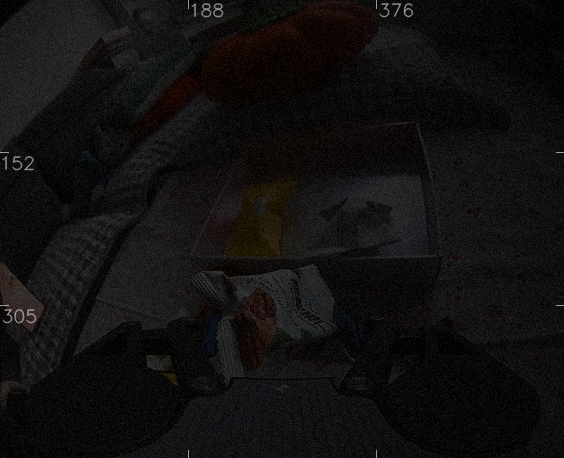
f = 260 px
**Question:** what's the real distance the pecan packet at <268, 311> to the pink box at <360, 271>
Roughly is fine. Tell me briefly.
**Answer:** roughly 0.12 meters

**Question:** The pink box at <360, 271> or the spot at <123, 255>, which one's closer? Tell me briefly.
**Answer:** The pink box at <360, 271> is the nearer one.

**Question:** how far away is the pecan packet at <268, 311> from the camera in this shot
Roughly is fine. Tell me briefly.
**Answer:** About 0.12 meters.

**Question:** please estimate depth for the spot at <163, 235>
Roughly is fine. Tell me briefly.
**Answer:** Its depth is about 0.43 meters.

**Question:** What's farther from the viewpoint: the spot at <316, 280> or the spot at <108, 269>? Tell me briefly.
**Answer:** The spot at <108, 269> is more distant.

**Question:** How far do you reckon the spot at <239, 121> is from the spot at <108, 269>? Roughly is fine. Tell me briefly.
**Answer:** Looks like 0.38 meters.

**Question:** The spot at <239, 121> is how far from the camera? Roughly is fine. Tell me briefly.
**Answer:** Approximately 0.44 meters.

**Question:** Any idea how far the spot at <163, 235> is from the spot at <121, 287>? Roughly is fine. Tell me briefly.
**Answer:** Around 0.13 meters, point to point.

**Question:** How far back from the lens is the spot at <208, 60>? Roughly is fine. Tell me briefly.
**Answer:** Somewhere near 0.44 meters.

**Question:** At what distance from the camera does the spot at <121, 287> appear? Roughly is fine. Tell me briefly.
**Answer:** The camera is 0.40 meters from the spot at <121, 287>.

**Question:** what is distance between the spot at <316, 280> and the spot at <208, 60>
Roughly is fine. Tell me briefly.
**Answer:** Around 0.54 meters.

